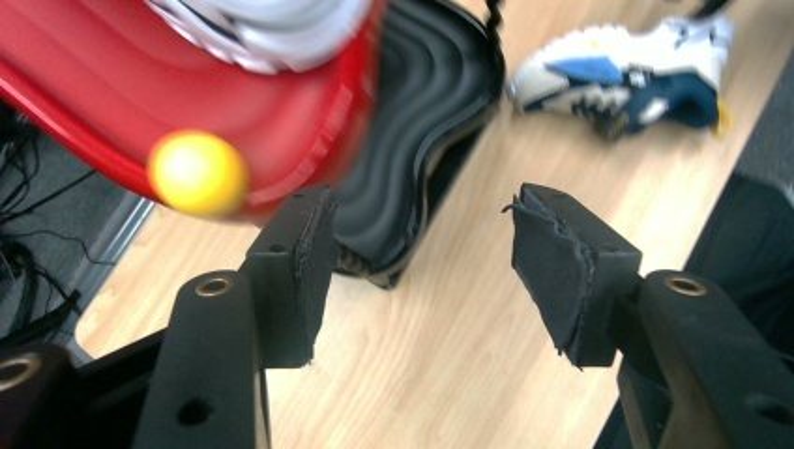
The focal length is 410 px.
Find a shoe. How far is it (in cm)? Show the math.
Location: (620, 79)
Endpoints: (617, 26), (628, 132)
Size in the image = √((628 − 617)² + (132 − 26)²) = 107 px
Real size ≈ 10.5 cm
Depth = focal length × real size / size in the image = 410 × 10.5 / 107 = 40.2 cm
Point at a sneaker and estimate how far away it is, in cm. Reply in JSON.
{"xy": [268, 34], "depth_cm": 15.8}
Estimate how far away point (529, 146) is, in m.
0.479
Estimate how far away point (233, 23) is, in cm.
15.4
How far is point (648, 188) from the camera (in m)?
0.443
